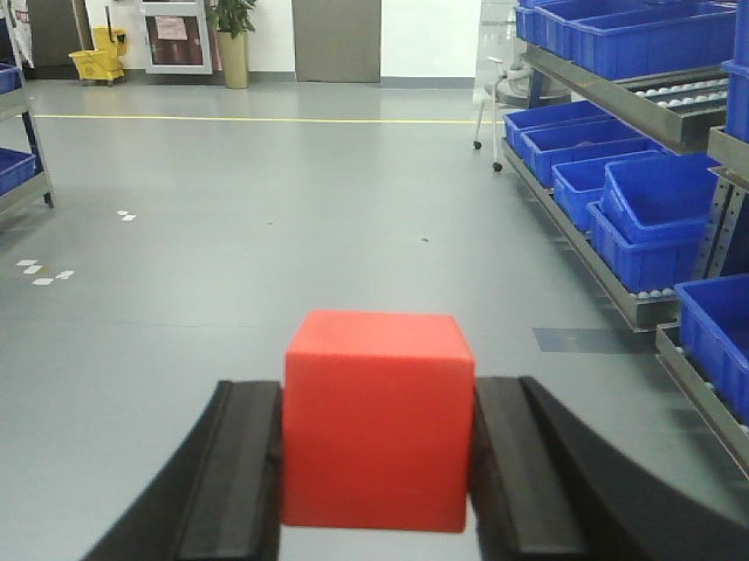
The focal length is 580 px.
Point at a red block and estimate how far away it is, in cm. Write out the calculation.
Position in the image: (378, 392)
Endpoints: (373, 527), (382, 314)
Span in pixels = √((382 − 373)² + (527 − 314)²) = 213 px
Actual span ≈ 4.1 cm
Depth = focal length × actual span / span in pixels = 580 × 4.1 / 213 = 11.2 cm
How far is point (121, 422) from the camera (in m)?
1.512
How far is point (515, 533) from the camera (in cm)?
8.2
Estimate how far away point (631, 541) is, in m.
0.069
